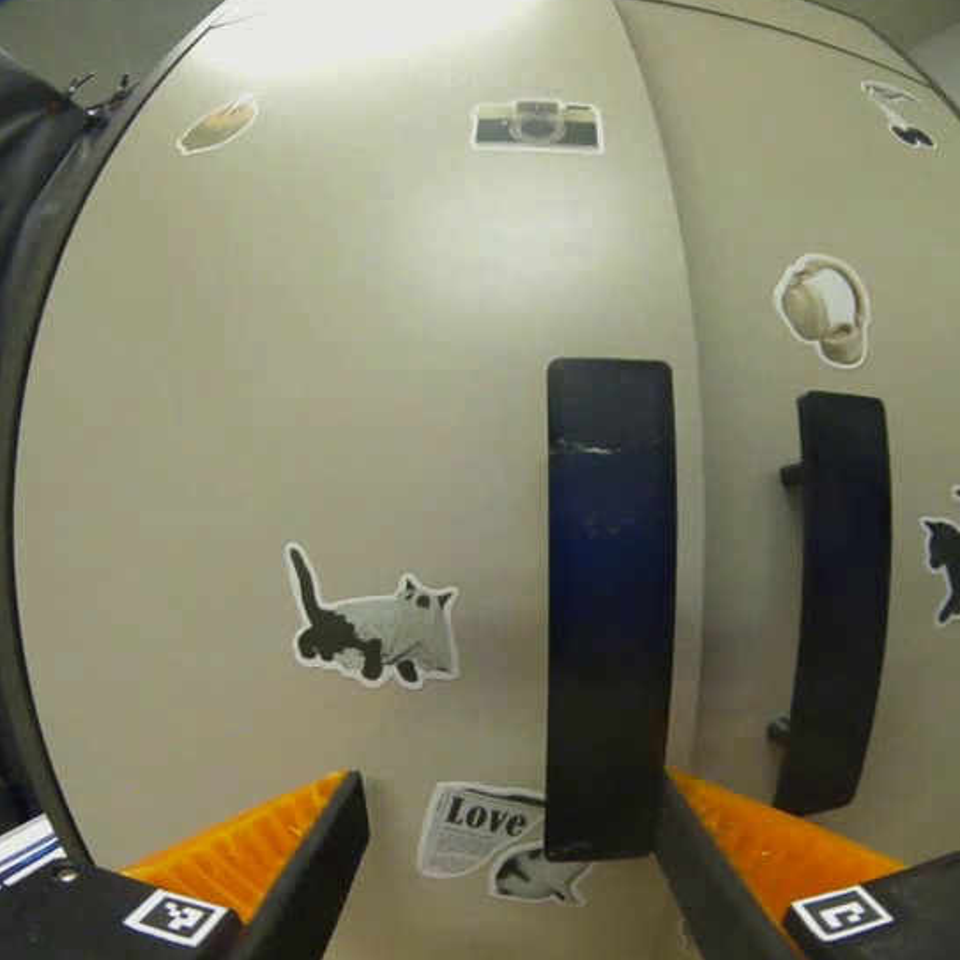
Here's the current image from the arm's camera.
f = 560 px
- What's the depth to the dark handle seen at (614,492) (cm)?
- 11.9 centimeters
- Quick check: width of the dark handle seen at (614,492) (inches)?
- 1.1 inches
